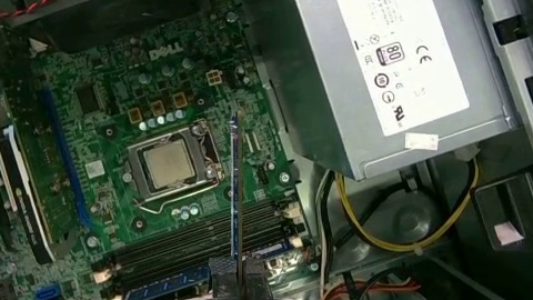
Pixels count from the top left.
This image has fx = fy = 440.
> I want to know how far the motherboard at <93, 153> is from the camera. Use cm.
34.2 centimetres.
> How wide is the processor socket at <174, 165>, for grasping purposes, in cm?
6.5 centimetres.
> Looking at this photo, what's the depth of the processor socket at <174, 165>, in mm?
336 millimetres.
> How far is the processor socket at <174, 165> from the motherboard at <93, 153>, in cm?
6.4 centimetres.
